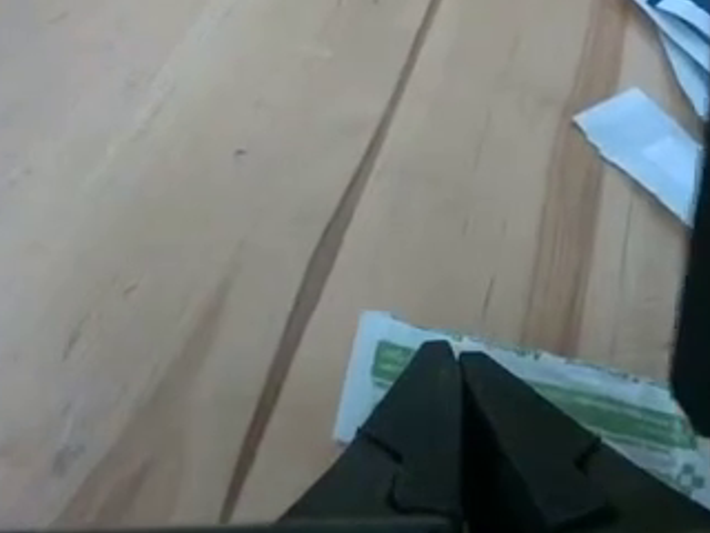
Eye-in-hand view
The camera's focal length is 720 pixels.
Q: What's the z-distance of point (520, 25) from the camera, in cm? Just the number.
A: 16.0
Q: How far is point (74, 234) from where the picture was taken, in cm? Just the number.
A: 11.6
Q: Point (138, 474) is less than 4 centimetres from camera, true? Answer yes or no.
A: No.
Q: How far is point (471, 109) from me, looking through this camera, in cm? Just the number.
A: 14.4
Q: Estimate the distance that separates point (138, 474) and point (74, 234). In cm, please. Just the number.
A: 4.0
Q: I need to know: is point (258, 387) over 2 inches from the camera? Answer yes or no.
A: Yes.
